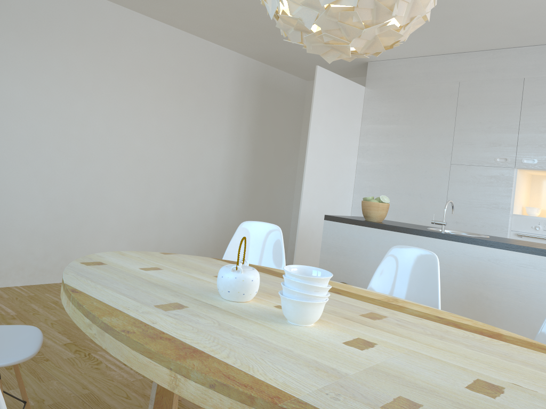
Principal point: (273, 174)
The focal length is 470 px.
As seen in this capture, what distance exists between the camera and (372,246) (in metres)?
3.30

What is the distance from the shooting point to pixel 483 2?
361cm

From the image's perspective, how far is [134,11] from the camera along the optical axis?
4.74 metres

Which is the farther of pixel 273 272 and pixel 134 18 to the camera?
pixel 134 18

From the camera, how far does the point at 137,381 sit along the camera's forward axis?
2.53 meters

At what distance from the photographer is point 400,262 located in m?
2.41

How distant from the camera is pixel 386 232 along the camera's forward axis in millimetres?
3241

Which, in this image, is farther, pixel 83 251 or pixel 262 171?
pixel 262 171

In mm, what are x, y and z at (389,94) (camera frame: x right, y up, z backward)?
(1317, 908, -5335)

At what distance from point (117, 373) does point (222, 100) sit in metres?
3.69

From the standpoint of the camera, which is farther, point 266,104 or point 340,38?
point 266,104

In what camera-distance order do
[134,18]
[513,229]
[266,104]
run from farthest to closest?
[266,104] → [134,18] → [513,229]

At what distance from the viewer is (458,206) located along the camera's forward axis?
471 centimetres

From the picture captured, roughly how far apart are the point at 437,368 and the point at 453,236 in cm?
192

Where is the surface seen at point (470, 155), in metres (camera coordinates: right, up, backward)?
(1.96, 0.19, -4.69)

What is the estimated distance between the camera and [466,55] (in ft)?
15.8

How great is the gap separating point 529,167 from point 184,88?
358cm

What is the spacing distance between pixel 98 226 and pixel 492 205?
3806 millimetres

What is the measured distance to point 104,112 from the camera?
4.57 m

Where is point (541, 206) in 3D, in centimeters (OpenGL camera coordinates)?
(270, -32, -475)

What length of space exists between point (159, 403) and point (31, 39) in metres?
3.37

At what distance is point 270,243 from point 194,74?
3.11m

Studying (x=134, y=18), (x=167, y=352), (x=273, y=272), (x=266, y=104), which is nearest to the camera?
(x=167, y=352)
